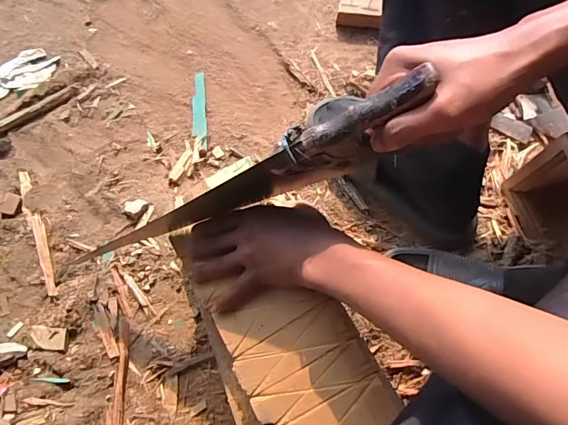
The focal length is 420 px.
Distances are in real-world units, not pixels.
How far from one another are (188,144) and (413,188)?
12.84 inches

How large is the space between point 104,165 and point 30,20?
0.30 metres

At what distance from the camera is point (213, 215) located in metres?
0.44

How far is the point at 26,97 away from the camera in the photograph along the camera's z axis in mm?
638

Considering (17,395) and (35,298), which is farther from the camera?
(35,298)

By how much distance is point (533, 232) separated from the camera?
532 mm

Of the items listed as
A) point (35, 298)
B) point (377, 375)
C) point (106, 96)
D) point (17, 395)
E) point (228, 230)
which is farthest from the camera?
point (106, 96)

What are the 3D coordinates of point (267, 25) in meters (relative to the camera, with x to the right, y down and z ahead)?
(-0.027, -0.300, 0.668)

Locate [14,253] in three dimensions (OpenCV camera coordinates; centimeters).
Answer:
(-37.2, 5.7, 57.6)

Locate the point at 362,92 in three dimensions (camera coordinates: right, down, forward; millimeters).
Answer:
(117, -179, 624)

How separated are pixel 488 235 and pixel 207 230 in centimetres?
36.4

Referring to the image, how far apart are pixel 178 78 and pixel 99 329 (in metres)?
0.39

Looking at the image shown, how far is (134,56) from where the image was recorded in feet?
2.17

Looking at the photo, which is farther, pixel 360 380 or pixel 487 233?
pixel 487 233

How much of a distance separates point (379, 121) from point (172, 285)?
38.1 centimetres

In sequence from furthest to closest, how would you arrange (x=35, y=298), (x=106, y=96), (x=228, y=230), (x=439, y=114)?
1. (x=106, y=96)
2. (x=35, y=298)
3. (x=228, y=230)
4. (x=439, y=114)

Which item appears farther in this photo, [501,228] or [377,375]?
[501,228]

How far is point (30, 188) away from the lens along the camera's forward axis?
23.65 inches

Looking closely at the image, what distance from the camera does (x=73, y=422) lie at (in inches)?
19.94

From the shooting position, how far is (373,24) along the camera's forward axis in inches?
25.53

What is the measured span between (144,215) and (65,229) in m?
0.12

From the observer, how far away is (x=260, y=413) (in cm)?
40.4

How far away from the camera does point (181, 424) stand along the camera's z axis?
50.2cm
